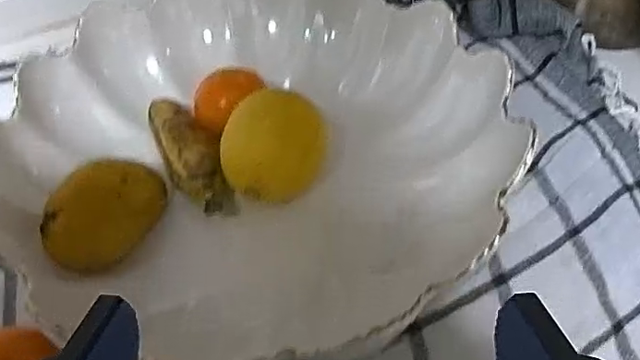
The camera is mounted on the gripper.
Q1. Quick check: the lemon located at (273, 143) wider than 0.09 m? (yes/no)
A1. no

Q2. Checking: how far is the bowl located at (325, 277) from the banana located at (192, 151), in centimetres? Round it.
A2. They're about 10 cm apart.

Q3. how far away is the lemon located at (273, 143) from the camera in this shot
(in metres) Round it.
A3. That's 0.28 m.

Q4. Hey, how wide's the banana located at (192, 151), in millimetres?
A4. My estimate is 31 mm.

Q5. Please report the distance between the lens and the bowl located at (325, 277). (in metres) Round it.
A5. The camera is 0.28 m from the bowl located at (325, 277).

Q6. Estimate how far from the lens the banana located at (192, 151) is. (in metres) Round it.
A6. Approximately 0.30 m.

